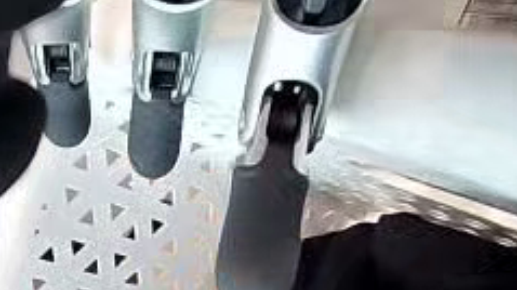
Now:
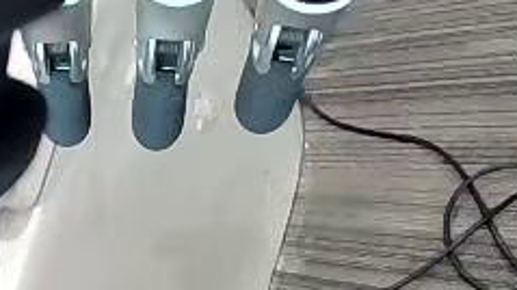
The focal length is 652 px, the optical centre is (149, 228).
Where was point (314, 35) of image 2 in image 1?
moved
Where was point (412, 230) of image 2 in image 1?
out of view
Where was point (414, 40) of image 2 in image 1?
out of view
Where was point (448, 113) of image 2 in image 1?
out of view
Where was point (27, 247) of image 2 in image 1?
out of view
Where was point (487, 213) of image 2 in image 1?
out of view
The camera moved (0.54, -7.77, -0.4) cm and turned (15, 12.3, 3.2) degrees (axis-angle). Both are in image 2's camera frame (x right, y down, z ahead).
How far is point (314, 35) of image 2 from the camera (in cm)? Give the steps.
In image 1: it moved, so can't triangulate
Depth ≈ 14.4 cm
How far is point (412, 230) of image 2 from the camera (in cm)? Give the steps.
In image 1: out of view, so can't triangulate
Depth ≈ 65.3 cm
